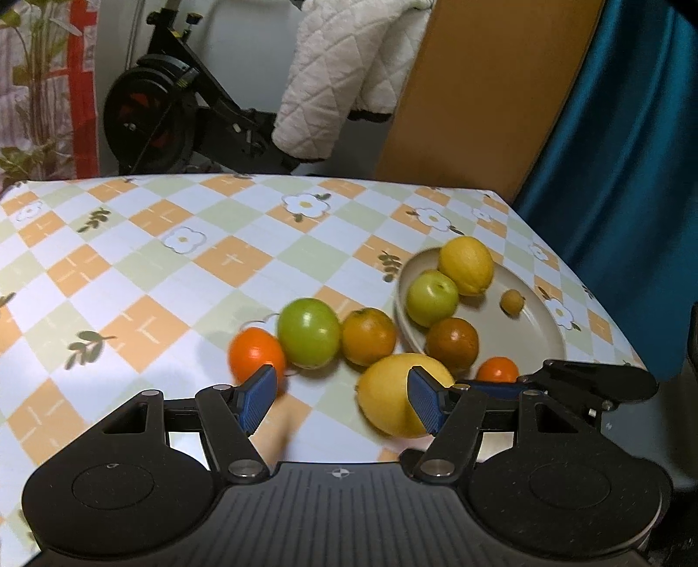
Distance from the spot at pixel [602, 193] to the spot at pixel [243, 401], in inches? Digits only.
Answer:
28
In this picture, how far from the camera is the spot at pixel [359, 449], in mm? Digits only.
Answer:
197
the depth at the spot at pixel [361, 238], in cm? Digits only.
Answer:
36
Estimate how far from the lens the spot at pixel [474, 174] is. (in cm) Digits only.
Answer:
61
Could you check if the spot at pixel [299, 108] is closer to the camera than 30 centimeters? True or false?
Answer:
False
